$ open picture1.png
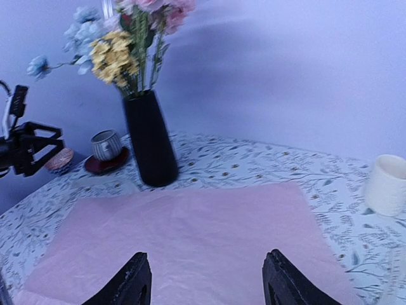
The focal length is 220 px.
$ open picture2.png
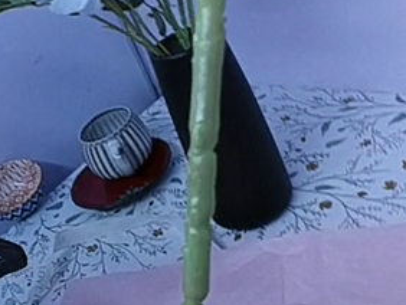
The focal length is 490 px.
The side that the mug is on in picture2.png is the left.
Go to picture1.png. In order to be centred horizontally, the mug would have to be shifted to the right.
